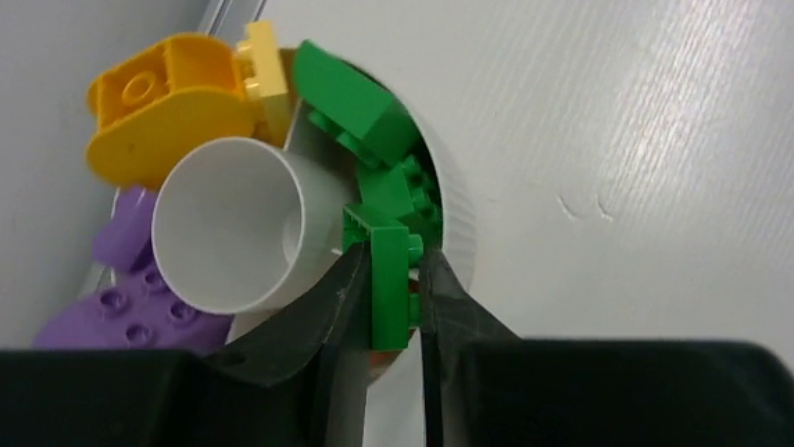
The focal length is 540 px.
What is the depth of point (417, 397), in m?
0.282
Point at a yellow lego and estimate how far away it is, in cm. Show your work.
Location: (174, 99)
Edges: (133, 58), (186, 153)
Size in the image = sqrt((186 - 133)^2 + (153 - 58)^2) = 109 px
Real size: about 3.9 cm
Distance = focal length * real size / size in the image = 540 * 3.9 / 109 = 19.3 cm
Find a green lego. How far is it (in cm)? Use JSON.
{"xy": [356, 110], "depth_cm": 17.4}
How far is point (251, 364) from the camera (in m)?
0.072
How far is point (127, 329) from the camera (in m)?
0.216
